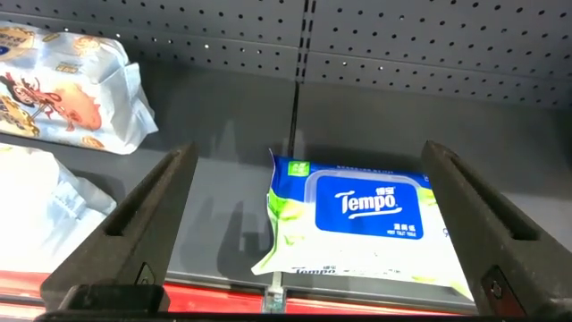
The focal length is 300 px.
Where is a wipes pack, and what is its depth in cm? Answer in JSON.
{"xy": [356, 219], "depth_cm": 26.8}
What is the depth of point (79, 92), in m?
0.272
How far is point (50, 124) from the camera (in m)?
0.307
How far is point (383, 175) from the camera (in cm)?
30.1
